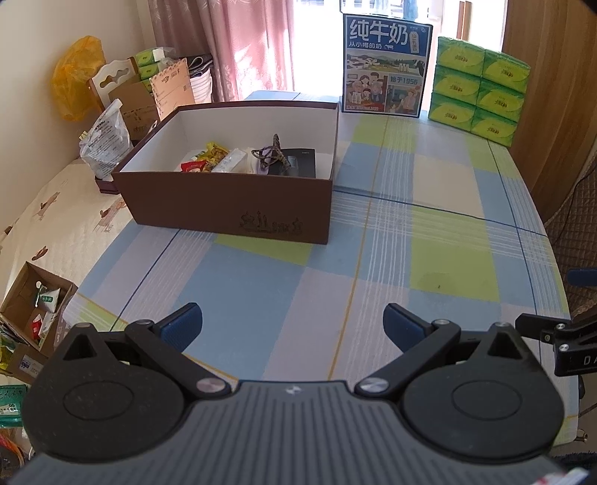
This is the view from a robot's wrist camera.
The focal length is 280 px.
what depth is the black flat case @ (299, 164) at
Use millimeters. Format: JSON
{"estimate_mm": 455}
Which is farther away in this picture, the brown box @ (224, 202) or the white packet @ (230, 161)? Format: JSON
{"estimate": "white packet"}
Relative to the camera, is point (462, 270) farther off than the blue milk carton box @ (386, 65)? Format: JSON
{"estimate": false}
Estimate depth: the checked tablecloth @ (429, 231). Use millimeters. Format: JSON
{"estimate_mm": 403}
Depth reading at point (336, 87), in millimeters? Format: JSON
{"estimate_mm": 1625}
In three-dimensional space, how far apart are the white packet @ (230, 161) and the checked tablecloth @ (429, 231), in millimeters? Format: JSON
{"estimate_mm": 351}
